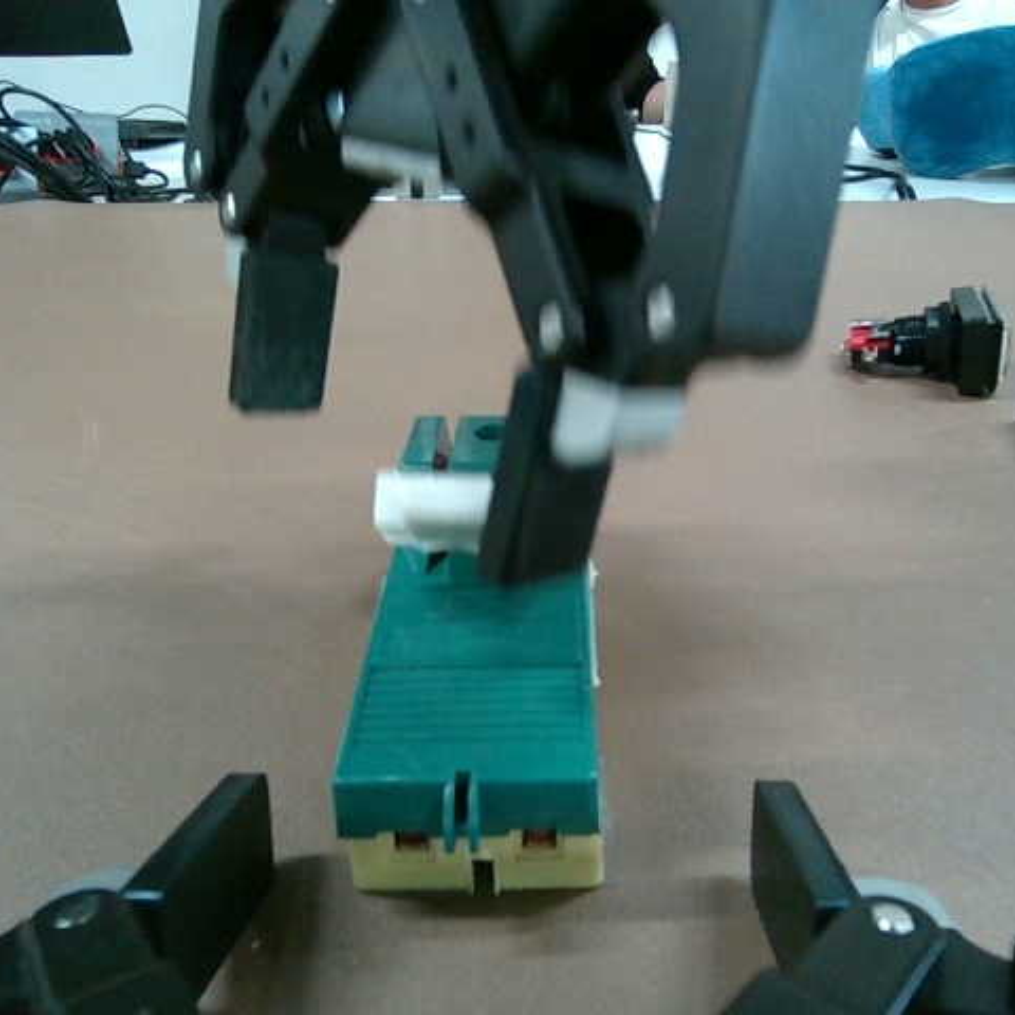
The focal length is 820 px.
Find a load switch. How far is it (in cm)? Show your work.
Position in the image: (474, 707)
Endpoints: (367, 656), (595, 650)
Size in the image = √((595 - 367)² + (656 - 650)²) = 228 px
Actual size ≈ 4.2 cm
Distance = focal length × actual size / size in the image = 820 × 4.2 / 228 = 15.1 cm
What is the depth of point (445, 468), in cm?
18.6
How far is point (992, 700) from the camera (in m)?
0.19
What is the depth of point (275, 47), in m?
0.16
